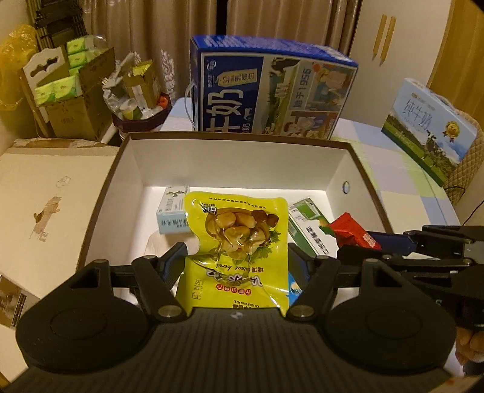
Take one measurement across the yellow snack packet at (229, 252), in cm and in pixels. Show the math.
Physical size ≈ 6.0 cm
Opposite edges: (197, 252), (287, 253)
Size in pixels = √((287 − 197)² + (253 − 252)²) = 90 px
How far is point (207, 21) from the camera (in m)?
1.06
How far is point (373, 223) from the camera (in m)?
0.26
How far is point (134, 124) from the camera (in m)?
0.92
